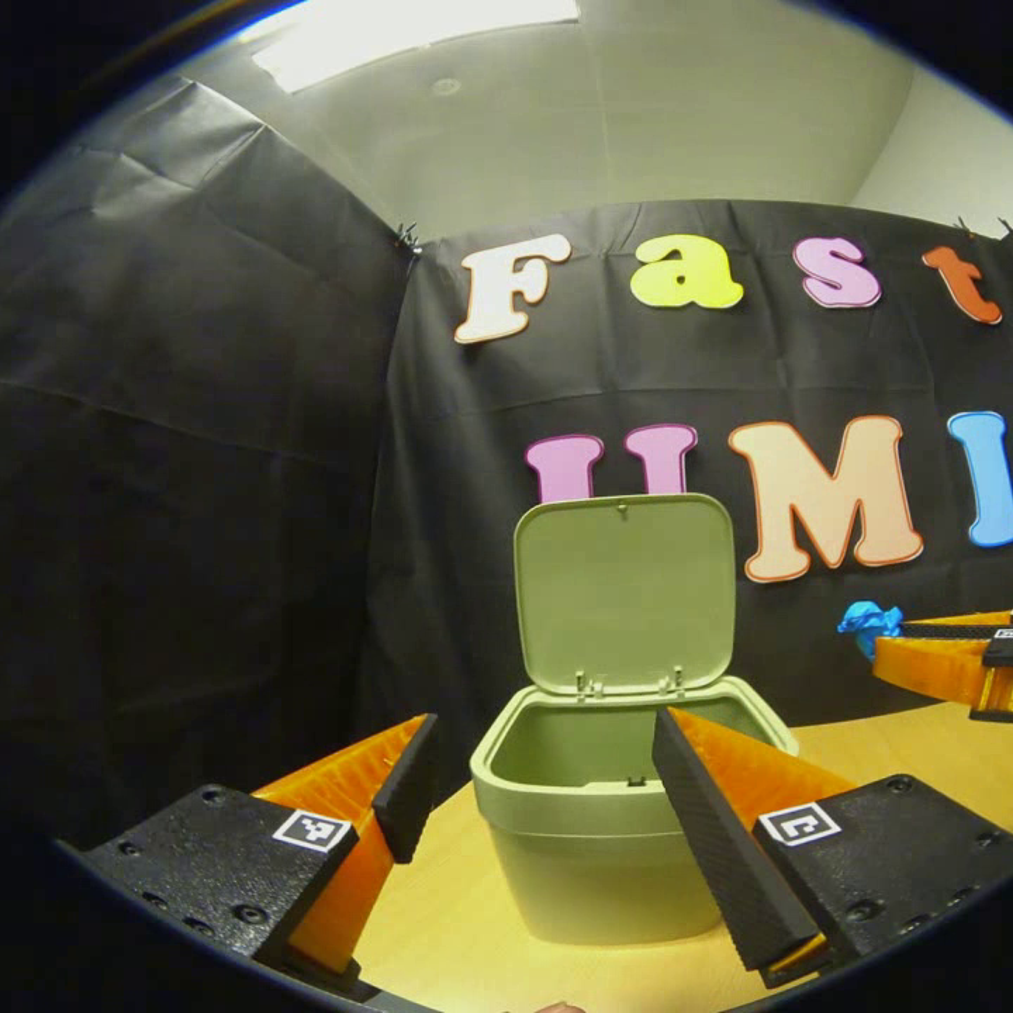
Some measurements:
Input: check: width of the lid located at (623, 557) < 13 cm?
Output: no
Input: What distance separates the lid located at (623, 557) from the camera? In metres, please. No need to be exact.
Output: 0.37 m, roughly.
